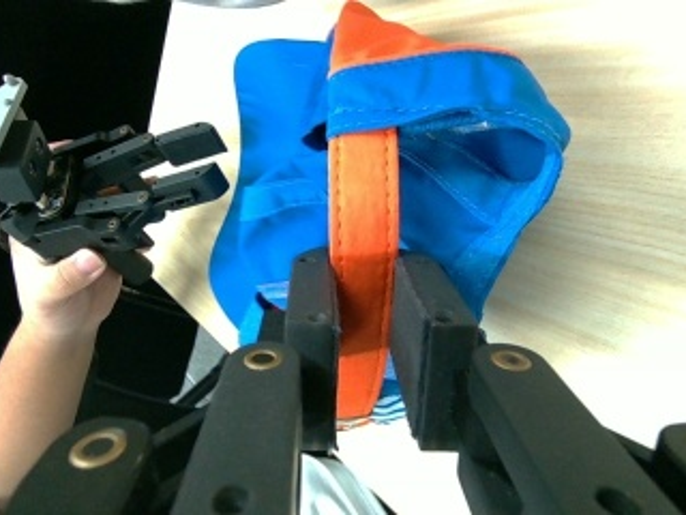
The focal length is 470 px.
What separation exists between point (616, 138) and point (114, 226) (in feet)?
0.800

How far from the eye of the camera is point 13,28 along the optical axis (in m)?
0.866

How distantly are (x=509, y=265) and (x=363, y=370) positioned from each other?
8.8 cm

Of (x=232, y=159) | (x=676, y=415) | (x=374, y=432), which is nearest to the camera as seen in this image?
(x=676, y=415)

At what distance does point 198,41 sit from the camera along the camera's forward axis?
0.423 metres

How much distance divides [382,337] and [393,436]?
0.386 feet

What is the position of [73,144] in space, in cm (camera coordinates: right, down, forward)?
(-17.7, -7.4, 29.7)

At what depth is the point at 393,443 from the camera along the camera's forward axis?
21.7cm

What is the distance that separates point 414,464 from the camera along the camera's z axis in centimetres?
20.7

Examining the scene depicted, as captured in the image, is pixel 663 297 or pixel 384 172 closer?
pixel 384 172

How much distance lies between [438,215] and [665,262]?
7.0 centimetres

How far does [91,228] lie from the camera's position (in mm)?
259

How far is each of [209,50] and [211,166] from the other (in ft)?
0.634

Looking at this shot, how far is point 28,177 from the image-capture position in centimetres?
25.1

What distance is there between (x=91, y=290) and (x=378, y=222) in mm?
298

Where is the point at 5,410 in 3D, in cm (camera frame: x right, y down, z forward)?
(-26.8, 12.2, 35.5)

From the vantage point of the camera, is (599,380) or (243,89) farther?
(243,89)

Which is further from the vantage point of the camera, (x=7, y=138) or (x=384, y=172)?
(x=7, y=138)

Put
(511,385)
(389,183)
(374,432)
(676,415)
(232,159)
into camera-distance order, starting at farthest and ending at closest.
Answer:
(232,159) → (374,432) → (676,415) → (389,183) → (511,385)

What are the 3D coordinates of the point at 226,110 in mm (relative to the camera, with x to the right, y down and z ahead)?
(-94, -118, 369)

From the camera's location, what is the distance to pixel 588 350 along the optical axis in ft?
0.519

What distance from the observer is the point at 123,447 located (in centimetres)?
5.6

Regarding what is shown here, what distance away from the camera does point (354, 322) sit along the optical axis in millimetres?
117
